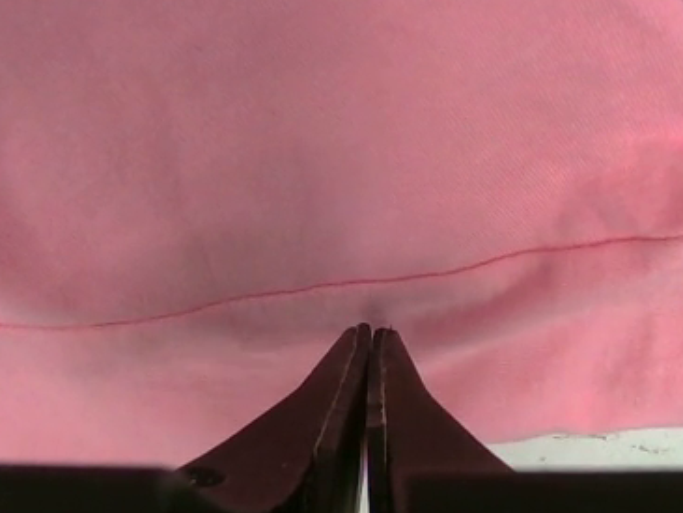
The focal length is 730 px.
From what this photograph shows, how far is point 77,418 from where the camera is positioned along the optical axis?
0.17 m

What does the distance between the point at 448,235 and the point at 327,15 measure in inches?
1.85

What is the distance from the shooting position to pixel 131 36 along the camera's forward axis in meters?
0.11

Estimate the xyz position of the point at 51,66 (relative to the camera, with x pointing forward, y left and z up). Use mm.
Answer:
(115, 44, 29)

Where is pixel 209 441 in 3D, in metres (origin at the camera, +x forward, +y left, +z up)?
(0.174, 0.031, -0.043)

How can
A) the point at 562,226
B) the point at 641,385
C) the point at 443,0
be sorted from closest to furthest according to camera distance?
the point at 443,0
the point at 562,226
the point at 641,385

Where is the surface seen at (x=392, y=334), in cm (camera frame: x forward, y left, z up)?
(14.3, -1.0, -1.5)

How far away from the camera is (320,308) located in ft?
0.49

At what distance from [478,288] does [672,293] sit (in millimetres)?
41

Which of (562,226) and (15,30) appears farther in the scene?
(562,226)

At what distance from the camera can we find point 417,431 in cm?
9.3

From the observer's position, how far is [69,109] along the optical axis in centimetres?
11.9

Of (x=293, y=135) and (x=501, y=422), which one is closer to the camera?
(x=293, y=135)

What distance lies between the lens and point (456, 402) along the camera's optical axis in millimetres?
166

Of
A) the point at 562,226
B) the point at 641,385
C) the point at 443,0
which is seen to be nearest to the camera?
the point at 443,0

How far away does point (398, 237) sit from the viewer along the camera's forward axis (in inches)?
5.41

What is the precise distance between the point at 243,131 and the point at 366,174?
22 millimetres

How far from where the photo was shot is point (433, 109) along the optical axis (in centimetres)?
12.1

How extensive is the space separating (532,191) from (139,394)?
0.317ft

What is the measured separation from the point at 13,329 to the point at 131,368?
0.080 ft

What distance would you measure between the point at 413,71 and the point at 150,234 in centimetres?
5.6

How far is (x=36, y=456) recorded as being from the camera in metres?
0.18

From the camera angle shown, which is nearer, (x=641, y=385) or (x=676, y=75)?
(x=676, y=75)
